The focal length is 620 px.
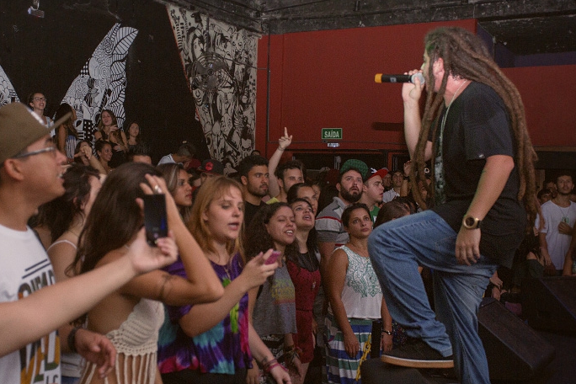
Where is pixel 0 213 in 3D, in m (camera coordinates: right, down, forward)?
(-0.74, 0.06, 1.59)

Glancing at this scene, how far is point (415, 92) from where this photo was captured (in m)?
2.96

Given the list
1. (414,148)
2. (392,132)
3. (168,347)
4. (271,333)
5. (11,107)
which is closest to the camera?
(11,107)

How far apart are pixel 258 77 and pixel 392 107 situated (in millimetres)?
2646

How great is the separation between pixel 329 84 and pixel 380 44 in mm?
1186

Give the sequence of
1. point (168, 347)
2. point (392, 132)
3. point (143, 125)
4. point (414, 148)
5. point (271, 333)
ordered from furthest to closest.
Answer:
point (392, 132), point (143, 125), point (271, 333), point (414, 148), point (168, 347)

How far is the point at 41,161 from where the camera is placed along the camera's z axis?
63.9 inches

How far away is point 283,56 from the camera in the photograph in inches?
471

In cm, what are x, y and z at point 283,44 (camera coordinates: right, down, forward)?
(-9, -284, 1197)

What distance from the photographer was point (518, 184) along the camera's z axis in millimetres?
2604

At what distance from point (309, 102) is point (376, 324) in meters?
8.09

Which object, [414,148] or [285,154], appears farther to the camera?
[285,154]

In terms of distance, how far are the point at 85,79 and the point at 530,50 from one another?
29.5ft

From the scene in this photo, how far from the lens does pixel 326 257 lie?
15.7ft

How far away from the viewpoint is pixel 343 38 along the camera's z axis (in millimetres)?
11610

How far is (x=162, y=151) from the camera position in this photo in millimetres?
9668

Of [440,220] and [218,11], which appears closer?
[440,220]

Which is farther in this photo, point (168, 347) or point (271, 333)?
point (271, 333)

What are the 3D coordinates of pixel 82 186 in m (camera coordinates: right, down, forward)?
(-0.96, -0.03, 2.90)

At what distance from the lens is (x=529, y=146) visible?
2592 millimetres

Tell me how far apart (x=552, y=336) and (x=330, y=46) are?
7136mm

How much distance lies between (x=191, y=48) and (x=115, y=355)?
906 centimetres

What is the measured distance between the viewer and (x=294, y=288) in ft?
12.7
